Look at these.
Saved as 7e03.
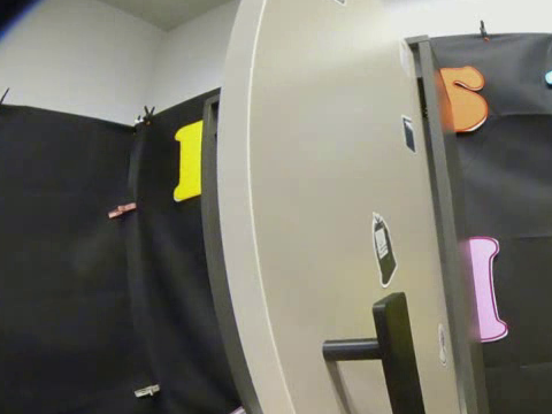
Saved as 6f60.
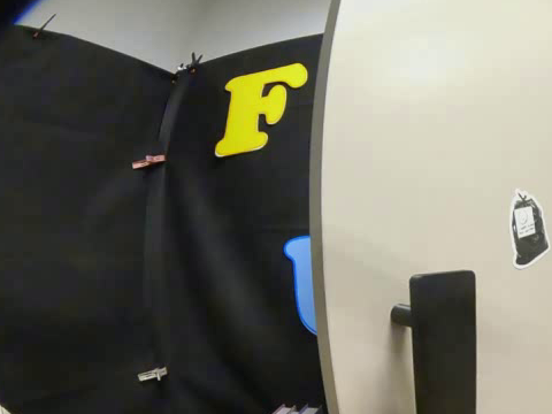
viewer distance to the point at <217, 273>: 91.0cm.
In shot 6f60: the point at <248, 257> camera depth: 88.4cm.
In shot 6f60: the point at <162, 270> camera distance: 97.5cm.
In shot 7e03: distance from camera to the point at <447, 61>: 83.1cm.
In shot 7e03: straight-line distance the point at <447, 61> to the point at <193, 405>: 128.9cm.
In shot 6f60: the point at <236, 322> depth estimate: 87.1cm.
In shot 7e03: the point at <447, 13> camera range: 87.3cm.
